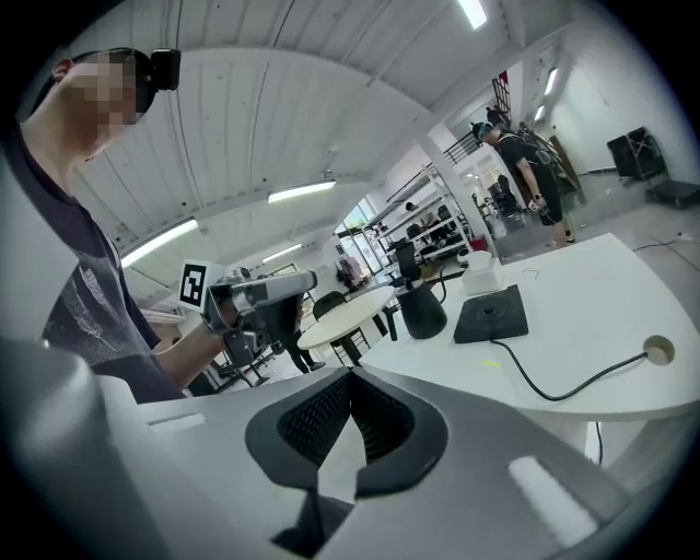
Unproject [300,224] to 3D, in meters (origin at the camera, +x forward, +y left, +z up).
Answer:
(4.079, 1.299, 1.530)

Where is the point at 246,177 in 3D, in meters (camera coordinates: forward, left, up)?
(1.766, 1.375, 1.407)

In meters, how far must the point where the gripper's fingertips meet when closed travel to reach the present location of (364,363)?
0.465

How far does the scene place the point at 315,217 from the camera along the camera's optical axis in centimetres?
414.1

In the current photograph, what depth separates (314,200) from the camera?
333.7 centimetres

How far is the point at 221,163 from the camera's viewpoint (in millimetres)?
1326

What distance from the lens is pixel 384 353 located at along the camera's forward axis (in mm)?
510

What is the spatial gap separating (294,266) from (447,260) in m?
4.289

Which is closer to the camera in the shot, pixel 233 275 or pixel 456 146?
pixel 233 275

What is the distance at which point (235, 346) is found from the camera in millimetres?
183

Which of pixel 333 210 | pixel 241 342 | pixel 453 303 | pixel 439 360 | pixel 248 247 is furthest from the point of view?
pixel 333 210

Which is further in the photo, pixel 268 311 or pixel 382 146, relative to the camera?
pixel 382 146

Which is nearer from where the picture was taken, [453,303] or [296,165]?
[453,303]

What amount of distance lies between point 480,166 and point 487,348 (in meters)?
8.167

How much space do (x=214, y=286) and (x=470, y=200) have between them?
11.068 feet

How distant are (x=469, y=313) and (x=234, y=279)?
531mm

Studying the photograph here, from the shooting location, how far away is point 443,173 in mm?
2347

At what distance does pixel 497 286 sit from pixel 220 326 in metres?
0.679

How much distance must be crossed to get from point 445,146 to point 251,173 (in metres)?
7.686

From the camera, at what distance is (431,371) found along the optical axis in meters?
0.327

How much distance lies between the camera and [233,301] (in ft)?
0.605

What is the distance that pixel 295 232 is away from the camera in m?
4.193

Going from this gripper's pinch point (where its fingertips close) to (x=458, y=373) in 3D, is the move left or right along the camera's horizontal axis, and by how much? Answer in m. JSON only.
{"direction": "right", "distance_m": 0.227}

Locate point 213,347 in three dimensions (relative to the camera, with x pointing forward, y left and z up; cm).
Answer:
(20.5, 21.2, -10.0)

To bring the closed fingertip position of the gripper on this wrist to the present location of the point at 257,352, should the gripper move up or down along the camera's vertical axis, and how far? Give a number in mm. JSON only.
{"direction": "down", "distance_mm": 42}

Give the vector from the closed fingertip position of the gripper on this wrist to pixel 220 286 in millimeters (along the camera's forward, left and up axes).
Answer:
(68, 154, 50)

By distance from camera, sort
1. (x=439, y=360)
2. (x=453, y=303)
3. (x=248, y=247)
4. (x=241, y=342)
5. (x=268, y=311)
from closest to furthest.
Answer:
(x=241, y=342)
(x=268, y=311)
(x=439, y=360)
(x=453, y=303)
(x=248, y=247)
